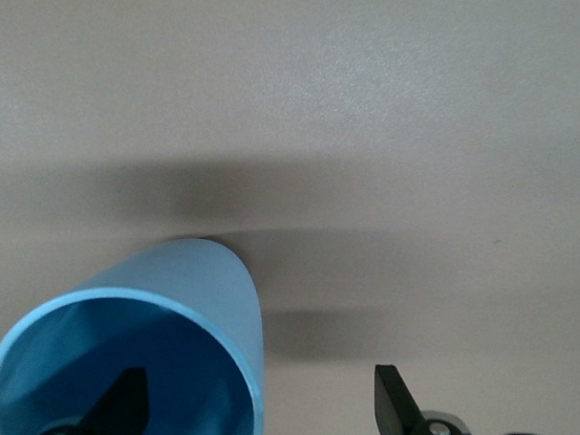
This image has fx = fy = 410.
Question: Compute the depth of the spot at 392,246 in camera coordinates. Tell me briefly.
Answer: Roughly 21.0 cm from the viewpoint.

Question: Estimate the distance from the camera to the spot at 370,388. Tell me briefly.
Answer: About 22.7 cm.

Question: Please determine whether the spot at 267,370 is closer to the camera than the spot at 387,408. True or false?
Answer: False

Question: What distance separates the spot at 370,388 from the spot at 267,370? Tell me briefly.
Answer: Straight line: 5.9 cm.

